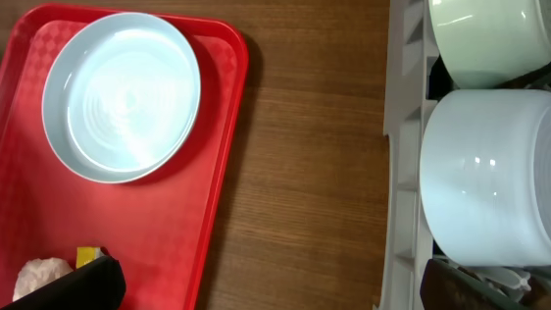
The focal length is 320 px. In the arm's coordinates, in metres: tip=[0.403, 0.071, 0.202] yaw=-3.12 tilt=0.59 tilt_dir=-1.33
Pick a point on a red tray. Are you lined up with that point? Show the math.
Red tray: at (35, 212)
Where the gripper would land: (302, 226)
Offset right in the image ≈ -0.300 m
Offset up in the image ≈ 0.008 m
Image right, in the arm's axes = (cos(yaw), sin(yaw)) = (cos(-3.12), sin(-3.12)) = (-1.000, -0.022)
Image up, in the arm's axes = (-sin(yaw), cos(yaw)) = (0.022, -1.000)
Move = offset right × image right + offset up × image up = -0.300 × (-1.000, -0.022) + 0.008 × (0.022, -1.000) = (0.300, -0.001) m
Target = tip + move = (0.403, 0.071) + (0.300, -0.001) = (0.703, 0.070) m
Length of the move = √(0.300² + (-0.001)²) = 0.300 m
Lined up (within 0.02 m)? 0.300 ≥ 0.02, so no
